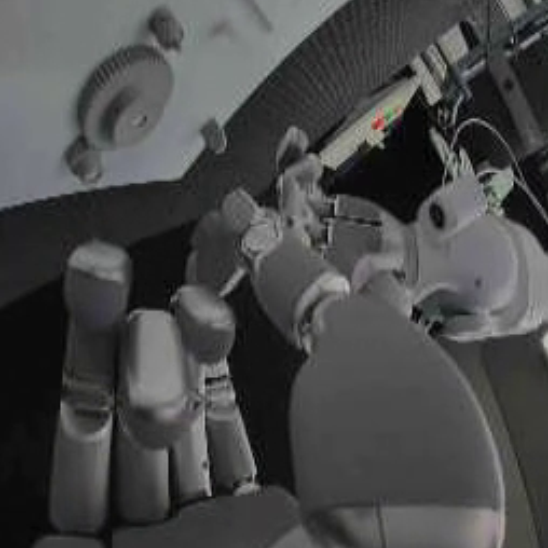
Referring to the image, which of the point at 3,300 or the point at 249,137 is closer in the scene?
the point at 3,300

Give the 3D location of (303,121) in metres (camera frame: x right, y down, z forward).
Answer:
(0.050, -0.206, 0.474)

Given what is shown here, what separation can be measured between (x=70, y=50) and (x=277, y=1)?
130 mm

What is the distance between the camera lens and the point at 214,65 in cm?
19.8

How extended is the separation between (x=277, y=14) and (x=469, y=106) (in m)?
1.196

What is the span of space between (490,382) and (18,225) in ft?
8.285

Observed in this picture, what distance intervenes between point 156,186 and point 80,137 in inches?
5.90

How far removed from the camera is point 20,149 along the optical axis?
0.118 meters

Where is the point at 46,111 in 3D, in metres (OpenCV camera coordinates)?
(-0.115, -0.072, 0.116)

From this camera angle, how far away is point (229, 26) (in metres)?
0.171

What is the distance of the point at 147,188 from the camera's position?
28.9 cm

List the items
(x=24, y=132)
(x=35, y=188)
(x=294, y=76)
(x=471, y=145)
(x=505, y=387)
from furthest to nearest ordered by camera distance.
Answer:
(x=505, y=387)
(x=471, y=145)
(x=294, y=76)
(x=35, y=188)
(x=24, y=132)

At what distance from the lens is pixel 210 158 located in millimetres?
346

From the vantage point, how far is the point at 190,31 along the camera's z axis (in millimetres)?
152

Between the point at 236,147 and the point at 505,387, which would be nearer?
the point at 236,147

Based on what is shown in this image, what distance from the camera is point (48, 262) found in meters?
0.231

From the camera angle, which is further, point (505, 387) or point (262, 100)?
point (505, 387)

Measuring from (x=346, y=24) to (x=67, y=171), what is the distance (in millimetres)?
279

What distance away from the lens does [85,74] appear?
0.120 m

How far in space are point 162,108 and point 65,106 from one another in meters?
0.059

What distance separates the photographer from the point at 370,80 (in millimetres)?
501

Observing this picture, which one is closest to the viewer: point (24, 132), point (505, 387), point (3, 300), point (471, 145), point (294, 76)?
point (24, 132)

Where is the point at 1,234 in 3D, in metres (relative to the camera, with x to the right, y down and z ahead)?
(-0.185, -0.029, 0.147)
